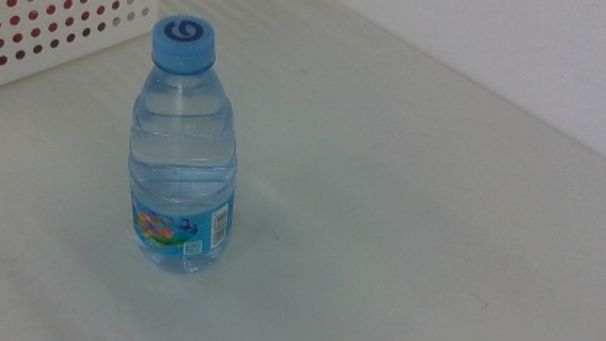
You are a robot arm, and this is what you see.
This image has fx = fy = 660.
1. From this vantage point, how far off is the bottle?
It's 35.4cm away.
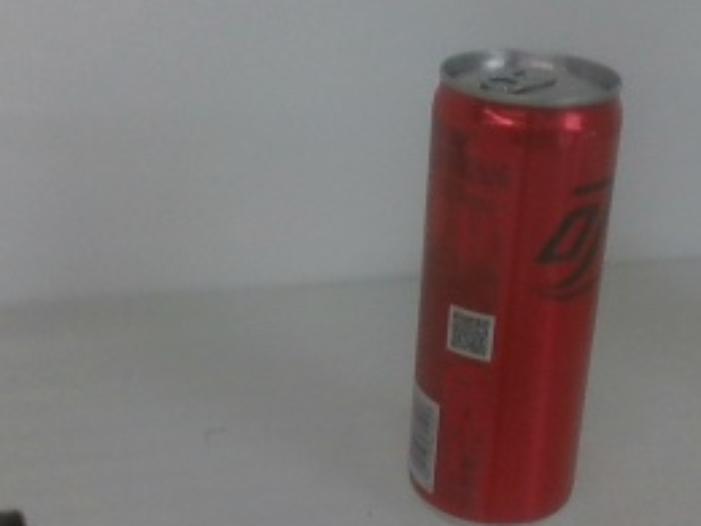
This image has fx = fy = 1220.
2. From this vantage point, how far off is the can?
It's 35.5cm away.
